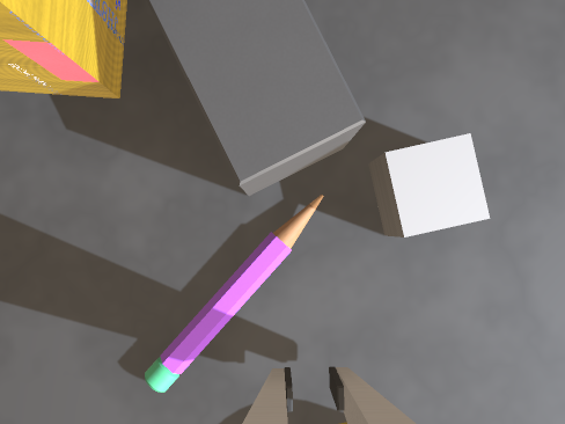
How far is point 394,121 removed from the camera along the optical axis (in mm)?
175

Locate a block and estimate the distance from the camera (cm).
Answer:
[428, 187], 14.7 cm

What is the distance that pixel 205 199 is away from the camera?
0.568ft

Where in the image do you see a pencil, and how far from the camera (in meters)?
(227, 301), 0.163 meters

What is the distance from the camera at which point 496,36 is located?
0.577 ft

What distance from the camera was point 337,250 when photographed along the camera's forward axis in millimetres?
173

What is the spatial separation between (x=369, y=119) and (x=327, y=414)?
0.351 ft

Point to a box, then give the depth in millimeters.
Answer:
(249, 55), 128 millimeters

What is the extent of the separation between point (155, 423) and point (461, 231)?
130 mm

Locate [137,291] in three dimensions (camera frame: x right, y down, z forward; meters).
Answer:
(-0.053, 0.029, 0.172)

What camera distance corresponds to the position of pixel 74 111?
173 mm

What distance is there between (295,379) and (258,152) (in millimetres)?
89

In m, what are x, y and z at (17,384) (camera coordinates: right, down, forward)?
(-0.096, 0.062, 0.170)

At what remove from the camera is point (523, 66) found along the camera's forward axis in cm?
17.6

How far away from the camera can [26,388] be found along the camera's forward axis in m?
0.170

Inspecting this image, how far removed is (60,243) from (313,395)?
0.107m

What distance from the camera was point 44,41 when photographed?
119mm
